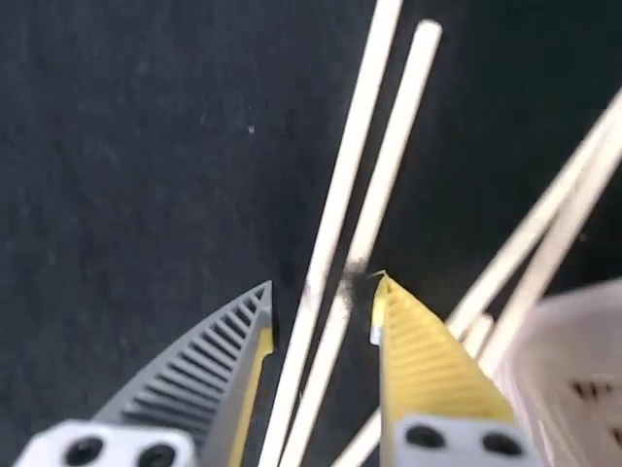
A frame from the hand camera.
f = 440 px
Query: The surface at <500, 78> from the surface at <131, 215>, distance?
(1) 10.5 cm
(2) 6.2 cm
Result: (1)
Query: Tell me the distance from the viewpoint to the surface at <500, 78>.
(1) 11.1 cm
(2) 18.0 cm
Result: (1)
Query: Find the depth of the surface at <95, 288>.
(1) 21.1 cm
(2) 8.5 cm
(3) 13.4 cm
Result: (3)
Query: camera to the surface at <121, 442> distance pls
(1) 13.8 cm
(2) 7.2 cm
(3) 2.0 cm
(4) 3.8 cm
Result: (2)
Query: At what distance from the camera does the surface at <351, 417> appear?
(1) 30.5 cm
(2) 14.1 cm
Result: (2)
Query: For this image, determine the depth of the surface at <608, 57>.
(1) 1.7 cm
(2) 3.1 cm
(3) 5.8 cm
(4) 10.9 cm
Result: (4)
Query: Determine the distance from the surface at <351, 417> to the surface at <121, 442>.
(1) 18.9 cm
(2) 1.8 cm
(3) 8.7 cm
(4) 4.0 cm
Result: (3)
